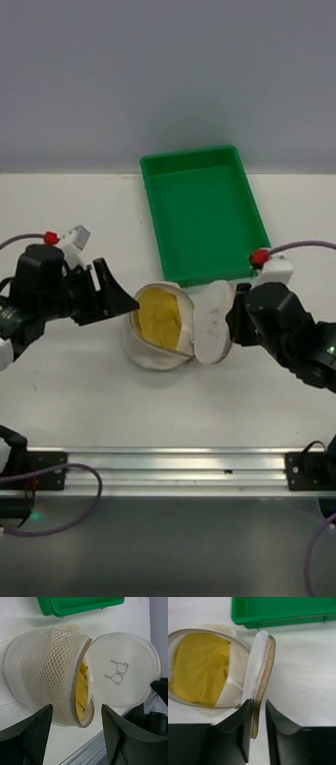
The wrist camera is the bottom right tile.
To reach the yellow garment @ x=200, y=667, the hand has to go left.
